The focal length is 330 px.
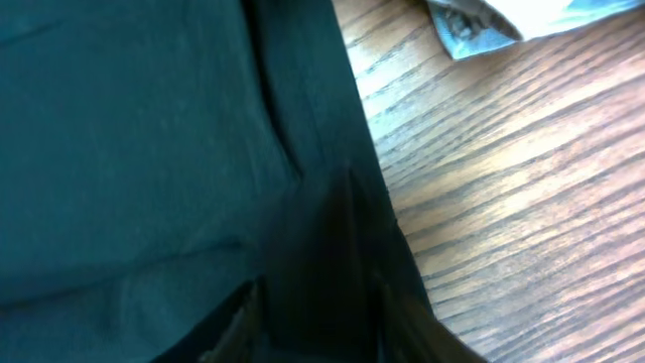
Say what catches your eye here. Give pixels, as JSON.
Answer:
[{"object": "shirt", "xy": [313, 263]}]

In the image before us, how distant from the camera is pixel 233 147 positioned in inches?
5.47

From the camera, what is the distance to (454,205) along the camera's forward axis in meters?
0.127

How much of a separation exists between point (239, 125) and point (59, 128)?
0.081 metres

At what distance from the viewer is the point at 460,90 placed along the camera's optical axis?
4.99 inches

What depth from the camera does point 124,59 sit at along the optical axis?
0.462 ft

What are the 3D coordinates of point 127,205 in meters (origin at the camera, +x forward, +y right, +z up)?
(0.142, -0.084, -0.011)

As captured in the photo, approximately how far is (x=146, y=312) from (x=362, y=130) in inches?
4.69

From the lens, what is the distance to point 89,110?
5.61 inches

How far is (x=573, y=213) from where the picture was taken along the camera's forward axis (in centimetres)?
12.2

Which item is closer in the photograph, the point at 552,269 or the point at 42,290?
the point at 552,269

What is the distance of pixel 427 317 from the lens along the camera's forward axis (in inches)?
2.76

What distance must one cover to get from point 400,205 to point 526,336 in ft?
0.227

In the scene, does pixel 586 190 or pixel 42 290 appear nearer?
pixel 586 190

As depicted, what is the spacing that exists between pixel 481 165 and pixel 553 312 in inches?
2.43

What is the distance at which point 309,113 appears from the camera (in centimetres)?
13.5

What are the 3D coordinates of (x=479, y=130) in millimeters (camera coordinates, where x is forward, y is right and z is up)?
(126, 62, 19)
